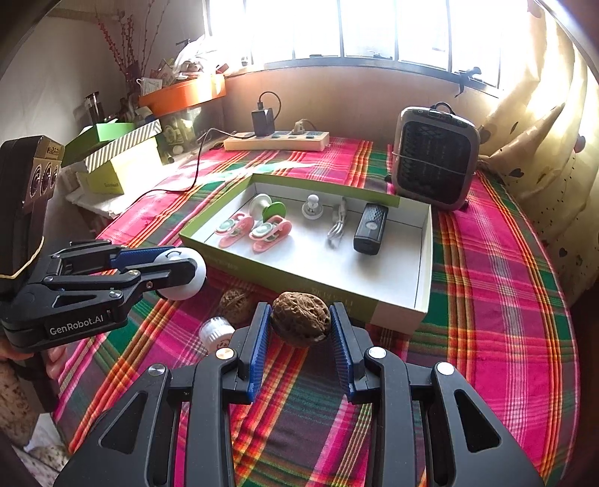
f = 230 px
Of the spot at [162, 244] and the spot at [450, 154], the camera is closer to the spot at [450, 154].
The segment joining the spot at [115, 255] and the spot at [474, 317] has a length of 12.2 inches.
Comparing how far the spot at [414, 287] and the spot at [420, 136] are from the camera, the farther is the spot at [420, 136].
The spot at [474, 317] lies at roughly 6.3 inches from the camera.
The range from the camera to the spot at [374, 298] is 5.9 inches.
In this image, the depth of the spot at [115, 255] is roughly 5.4 inches.
